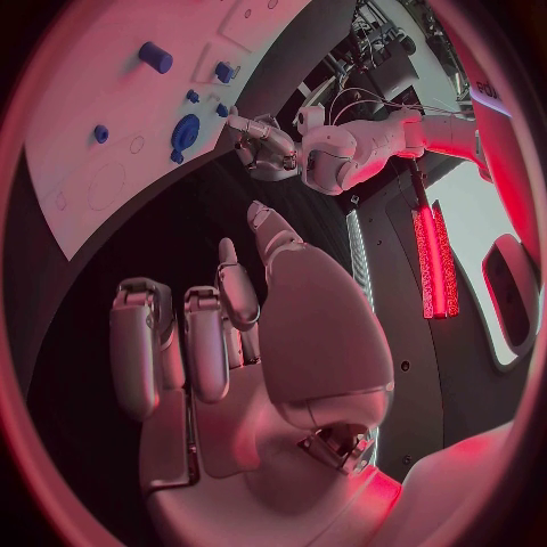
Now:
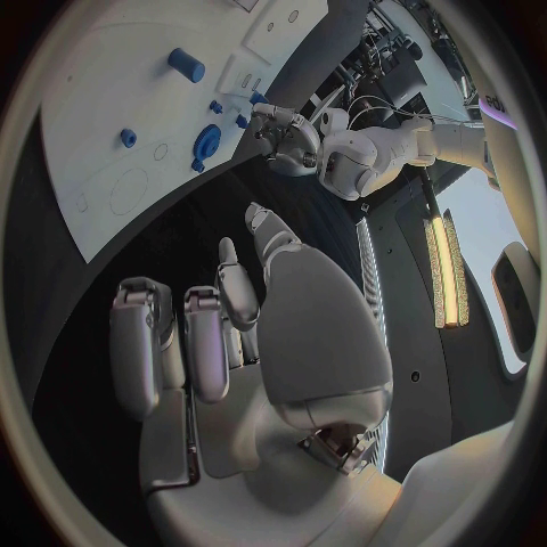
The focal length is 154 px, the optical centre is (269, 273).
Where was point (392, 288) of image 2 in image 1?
[382, 280]
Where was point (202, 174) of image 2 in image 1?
[182, 166]
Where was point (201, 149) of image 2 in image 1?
[179, 140]
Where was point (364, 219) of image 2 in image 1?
[353, 211]
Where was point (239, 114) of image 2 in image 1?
[219, 103]
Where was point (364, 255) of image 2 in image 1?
[353, 246]
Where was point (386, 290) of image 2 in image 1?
[376, 281]
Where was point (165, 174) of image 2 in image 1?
[143, 167]
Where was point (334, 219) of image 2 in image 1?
[323, 211]
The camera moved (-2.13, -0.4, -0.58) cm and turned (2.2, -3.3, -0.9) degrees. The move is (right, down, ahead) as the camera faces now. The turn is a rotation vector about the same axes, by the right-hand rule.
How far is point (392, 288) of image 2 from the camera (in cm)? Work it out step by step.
In image 1: (382, 280)
Lens distortion: too large to triangulate
Depth by eye ≈ 133.4 cm
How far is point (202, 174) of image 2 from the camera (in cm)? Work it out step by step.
In image 1: (182, 166)
Lens distortion: too large to triangulate
Depth by eye ≈ 32.2 cm
